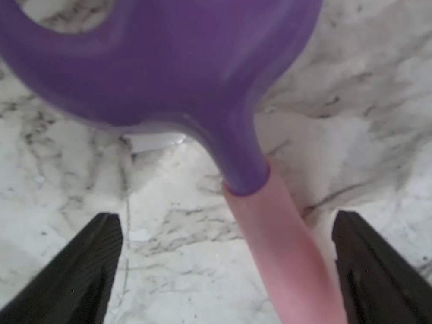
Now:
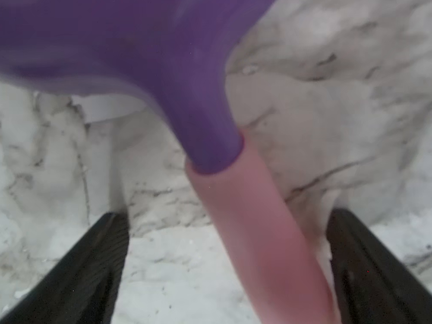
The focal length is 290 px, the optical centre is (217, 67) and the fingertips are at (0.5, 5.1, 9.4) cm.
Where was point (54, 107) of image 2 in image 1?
[107, 140]
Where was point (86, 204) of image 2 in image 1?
[128, 222]
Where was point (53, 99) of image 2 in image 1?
[107, 134]
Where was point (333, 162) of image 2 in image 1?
[339, 184]
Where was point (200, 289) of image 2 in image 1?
[222, 299]
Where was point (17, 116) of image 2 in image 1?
[75, 148]
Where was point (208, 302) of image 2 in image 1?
[229, 311]
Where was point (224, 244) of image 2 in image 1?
[252, 255]
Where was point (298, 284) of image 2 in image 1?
[314, 288]
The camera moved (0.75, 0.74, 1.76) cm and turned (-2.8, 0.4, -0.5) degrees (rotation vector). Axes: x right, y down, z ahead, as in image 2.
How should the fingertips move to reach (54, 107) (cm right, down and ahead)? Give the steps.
Same point in image 1: (107, 140)
Lens distortion: small
With the camera's turn undone = (107, 140) rotated by (2.8, -0.4, 0.5) degrees = (105, 124)
Parallax in x = 105 - 54 = 51 px
Pixels from centre = 105 - 217 = -112 px
Depth = (focal length * move right - pixels from centre * move ahead) / parallax = (290 * 0.75 - (-112) * 1.76) / 51 = (217.5 - (-197.12)) / 51 = 414.62 / 51 = 8.1 cm
Right of the camera = (x - centre x) * depth / focal length = (54 - 217) * 8.1 / 290 = -4.6 cm
Down from the camera = (y - centre y) * depth / focal length = (107 - 67) * 8.1 / 290 = 1.1 cm
From the fingertips = (right, down, depth) - fingertips = (-4.6, 1.1, 8.1) - (0.5, 5.1, 9.4) = (-5.1, -4.0, -1.3) cm
Between the fingers? no
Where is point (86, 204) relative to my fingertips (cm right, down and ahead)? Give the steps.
Same point in image 1: (128, 222)
Lens distortion: small
With the camera's turn undone = (128, 222) rotated by (2.8, -0.4, 0.5) degrees = (127, 204)
Parallax in x = 127 - 86 = 41 px
Pixels from centre = 127 - 217 = -90 px
Depth = (focal length * move right - pixels from centre * move ahead) / parallax = (290 * 0.75 - (-90) * 1.76) / 41 = (217.5 - (-158.4)) / 41 = 375.9 / 41 = 9.2 cm
Right of the camera ≈ -4.2 cm
Down from the camera ≈ 4.0 cm
From the fingertips = (right, down, depth) - fingertips = (-4.2, 4.0, 9.2) - (0.5, 5.1, 9.4) = (-4.7, -1.1, -0.2) cm
Between the fingers? maybe
